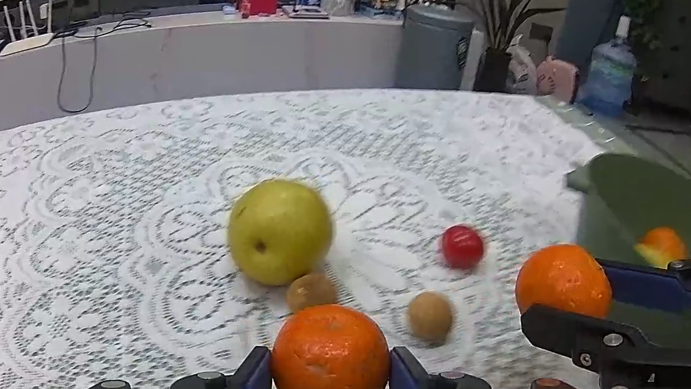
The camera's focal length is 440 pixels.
(1) For the small red fruit at (463,246) to have a smaller x coordinate than the yellow-green pear, which way must the x-axis increase across the image: right or left?
(1) left (2) right
Solution: (1) left
(2) Were the photo reflected across its vertical midline, where would the green bowl at (622,189) end up, right or left?
(1) left (2) right
Solution: (1) left
(3) Horizontally in the camera view, the space between the small red fruit at (463,246) and the yellow-green pear lies on which side of the yellow-green pear, right or left?
(1) left (2) right
Solution: (2) right
(4) With col = 1 - int(2 * x / width), which index would the green bowl at (622,189) get, column 1 or column 0?
(1) column 1 (2) column 0
Solution: (2) column 0
